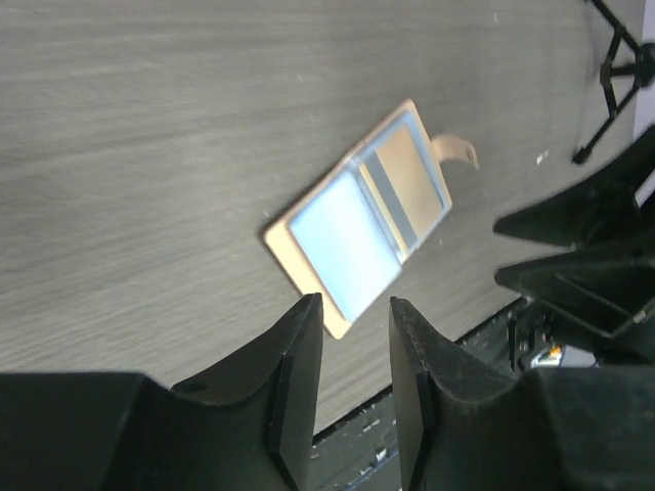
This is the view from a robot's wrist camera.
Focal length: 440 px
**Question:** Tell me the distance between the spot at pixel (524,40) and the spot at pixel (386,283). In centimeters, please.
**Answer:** 28.0 cm

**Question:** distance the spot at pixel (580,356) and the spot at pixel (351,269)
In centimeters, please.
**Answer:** 40.7 cm

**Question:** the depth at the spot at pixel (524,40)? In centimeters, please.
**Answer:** 41.2 cm

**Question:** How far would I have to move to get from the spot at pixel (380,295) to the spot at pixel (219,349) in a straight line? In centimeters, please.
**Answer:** 13.5 cm

